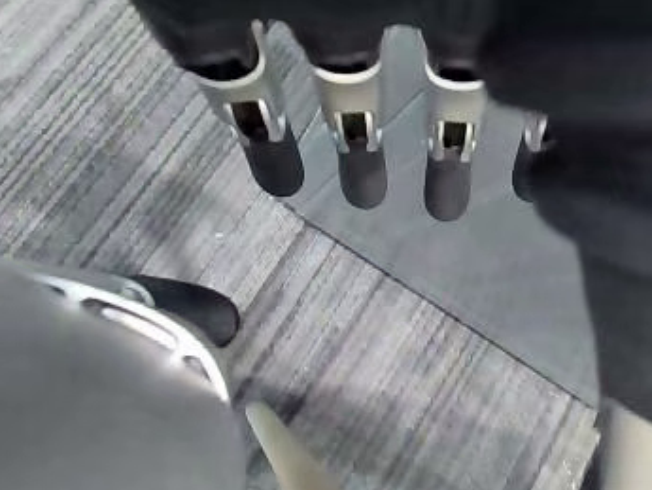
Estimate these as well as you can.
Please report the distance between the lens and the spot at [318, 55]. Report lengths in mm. Approx. 155 mm
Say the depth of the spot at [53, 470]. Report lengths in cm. Approx. 13.7 cm
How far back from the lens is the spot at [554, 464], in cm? Approx. 63.5 cm
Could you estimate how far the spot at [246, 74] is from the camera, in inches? Approx. 5.6 in
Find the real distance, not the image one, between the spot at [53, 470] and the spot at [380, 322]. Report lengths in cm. Approx. 49.4 cm
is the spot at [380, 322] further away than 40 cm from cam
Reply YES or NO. YES
